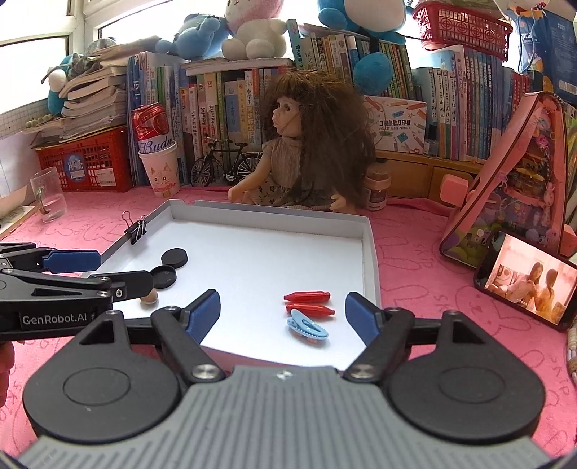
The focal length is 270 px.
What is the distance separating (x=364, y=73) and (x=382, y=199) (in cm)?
22.4

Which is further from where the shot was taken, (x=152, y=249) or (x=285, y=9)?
(x=285, y=9)

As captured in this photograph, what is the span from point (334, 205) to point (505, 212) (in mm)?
233

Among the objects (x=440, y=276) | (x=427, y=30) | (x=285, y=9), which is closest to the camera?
(x=440, y=276)

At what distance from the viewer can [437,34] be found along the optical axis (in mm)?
351

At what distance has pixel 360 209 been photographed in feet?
1.438

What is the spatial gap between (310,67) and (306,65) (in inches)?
0.41

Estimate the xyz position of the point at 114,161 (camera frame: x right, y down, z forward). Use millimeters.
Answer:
(-379, -153, 497)

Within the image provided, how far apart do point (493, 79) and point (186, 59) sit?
2.096 ft

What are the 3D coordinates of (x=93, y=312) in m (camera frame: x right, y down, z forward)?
(-0.096, 0.041, 0.105)

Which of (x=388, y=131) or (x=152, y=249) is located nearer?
(x=152, y=249)

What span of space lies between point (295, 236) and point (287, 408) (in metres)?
0.320

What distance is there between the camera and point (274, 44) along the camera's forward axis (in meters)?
0.430

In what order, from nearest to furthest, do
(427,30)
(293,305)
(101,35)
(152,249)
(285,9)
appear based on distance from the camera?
(293,305)
(152,249)
(427,30)
(285,9)
(101,35)

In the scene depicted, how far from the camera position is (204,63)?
0.441 metres

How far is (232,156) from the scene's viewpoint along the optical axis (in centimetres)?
51.5

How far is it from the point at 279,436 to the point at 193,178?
1.814 feet

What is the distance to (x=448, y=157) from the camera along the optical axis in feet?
1.412

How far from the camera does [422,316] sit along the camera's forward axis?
0.239 m

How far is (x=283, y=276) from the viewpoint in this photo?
29.6 centimetres

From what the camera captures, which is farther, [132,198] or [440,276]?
[132,198]

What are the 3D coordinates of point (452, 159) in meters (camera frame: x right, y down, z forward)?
(0.318, -0.135, 0.431)

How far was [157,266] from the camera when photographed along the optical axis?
0.303 m
